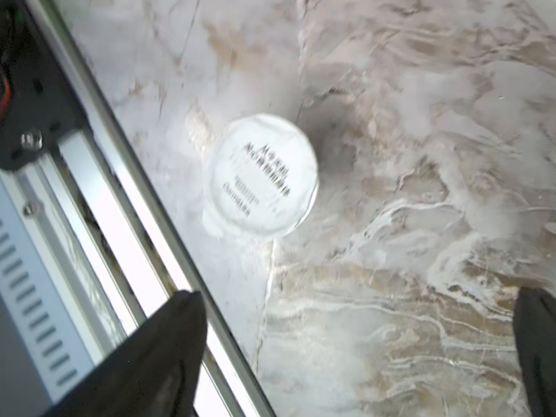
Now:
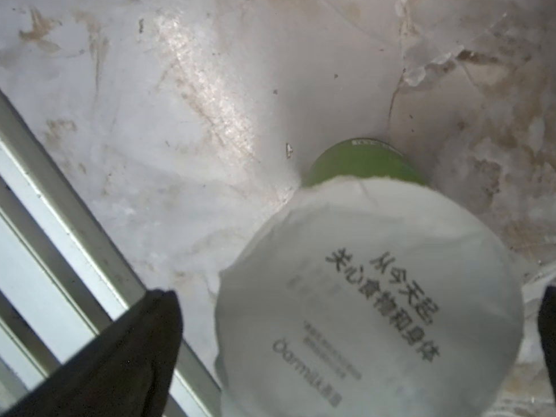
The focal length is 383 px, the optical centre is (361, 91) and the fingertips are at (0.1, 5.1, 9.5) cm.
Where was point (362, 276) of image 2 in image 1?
[257, 156]
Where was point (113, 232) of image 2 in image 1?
[159, 189]
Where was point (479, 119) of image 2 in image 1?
[342, 122]
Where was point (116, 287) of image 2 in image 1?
[157, 222]
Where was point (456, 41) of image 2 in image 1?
[327, 84]
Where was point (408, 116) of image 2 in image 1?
[306, 122]
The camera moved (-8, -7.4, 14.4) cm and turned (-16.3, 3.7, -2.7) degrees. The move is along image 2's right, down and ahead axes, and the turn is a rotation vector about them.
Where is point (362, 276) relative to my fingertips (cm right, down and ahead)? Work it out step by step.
In image 1: (257, 156)
Lens distortion: small
With the camera's turn undone = (257, 156) rotated by (16.3, -3.7, 2.7) degrees = (230, 41)
Disparity in y = 41 - 276 = -235 px
Pixels from centre = 41 - 91 = -50 px
Depth = (focal length * move down - pixels from centre * move ahead) / disparity = (383 * (-7.4) - (-50) * 14.4) / (-235) = (-2834.2 - (-720)) / (-235) = -2114.2 / (-235) = 9.0 cm
Right of the camera: about 0.0 cm
Down from the camera: about 4.1 cm
From the fingertips = (right, down, depth) - fingertips = (0.0, 4.1, 9.0) - (0.1, 5.1, 9.5) = (-0.1, -1.0, -0.5) cm
If I closed now, would that point be between the fingertips? maybe
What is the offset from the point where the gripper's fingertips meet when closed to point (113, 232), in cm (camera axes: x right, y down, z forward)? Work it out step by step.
In image 1: (159, 189)
Lens distortion: small
With the camera's turn undone = (159, 189) rotated by (16.3, -3.7, 2.7) degrees = (131, 69)
Disparity in y = 69 - 232 = -163 px
Pixels from centre = 69 - 91 = -22 px
Depth = (focal length * move down - pixels from centre * move ahead) / disparity = (383 * (-7.4) - (-22) * 14.4) / (-163) = (-2834.2 - (-316.8)) / (-163) = -2517.4 / (-163) = 15.4 cm
Right of the camera: about -10.0 cm
Down from the camera: about 5.3 cm
From the fingertips = (right, down, depth) - fingertips = (-10.0, 5.3, 15.4) - (0.1, 5.1, 9.5) = (-10.1, 0.2, 5.9) cm
If I closed now, would that point be between the fingertips? no
